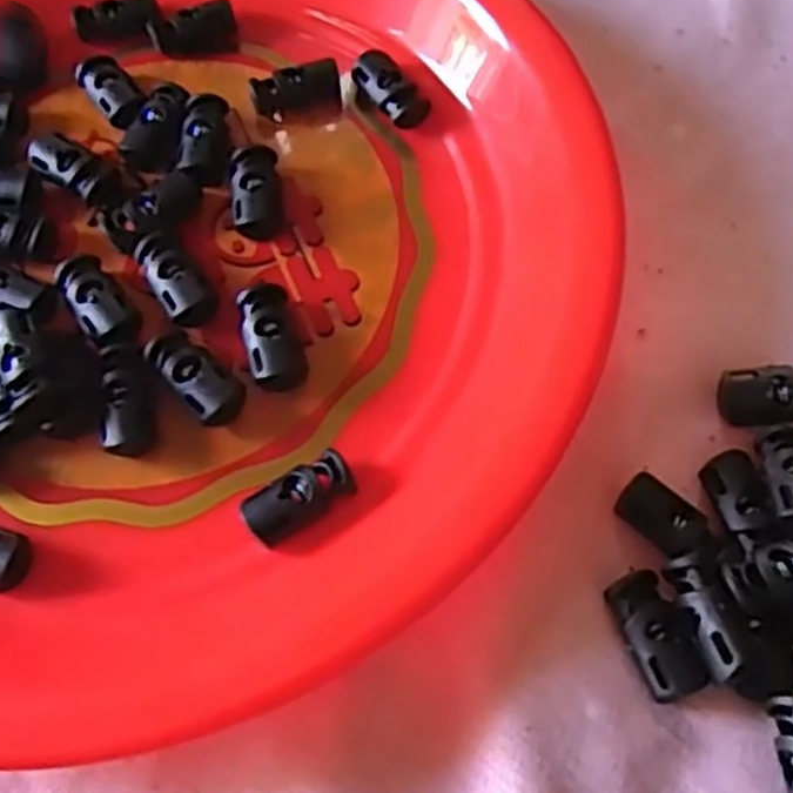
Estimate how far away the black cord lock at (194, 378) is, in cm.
23.9
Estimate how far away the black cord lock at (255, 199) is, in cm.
26.6
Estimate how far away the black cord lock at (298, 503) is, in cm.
22.5
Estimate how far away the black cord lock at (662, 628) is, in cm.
20.8
